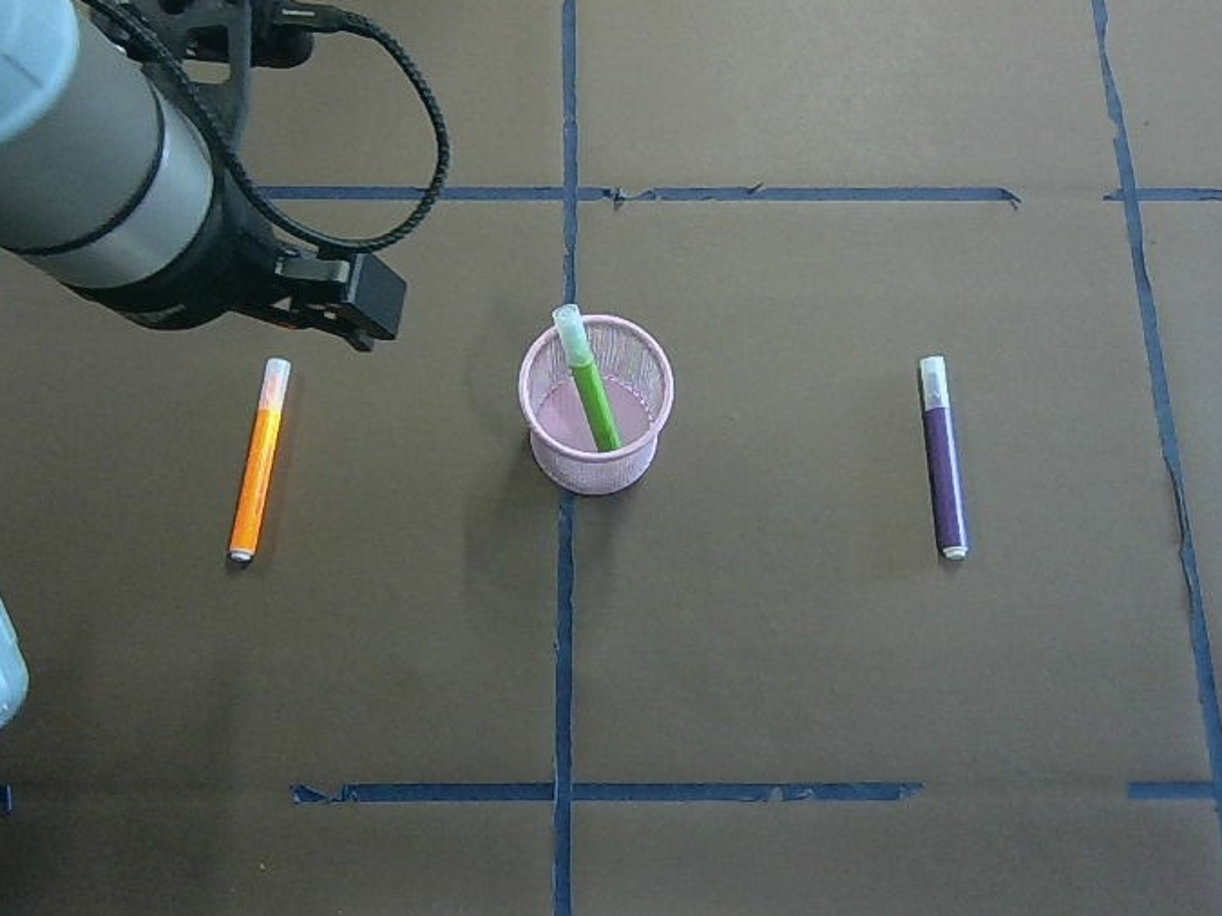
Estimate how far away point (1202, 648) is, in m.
0.789
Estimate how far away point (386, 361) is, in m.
0.851
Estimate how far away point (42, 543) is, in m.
0.803
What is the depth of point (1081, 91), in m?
0.934
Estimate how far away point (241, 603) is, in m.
0.794
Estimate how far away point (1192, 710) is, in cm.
77.7
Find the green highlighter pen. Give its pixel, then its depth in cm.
(569, 324), 75.1 cm
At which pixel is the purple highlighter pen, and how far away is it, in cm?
(945, 469), 81.8 cm
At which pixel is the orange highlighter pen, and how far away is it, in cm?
(274, 384), 84.1 cm
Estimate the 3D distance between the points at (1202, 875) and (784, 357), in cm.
39.5
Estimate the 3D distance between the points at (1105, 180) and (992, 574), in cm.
30.3
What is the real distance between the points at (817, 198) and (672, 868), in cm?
45.2
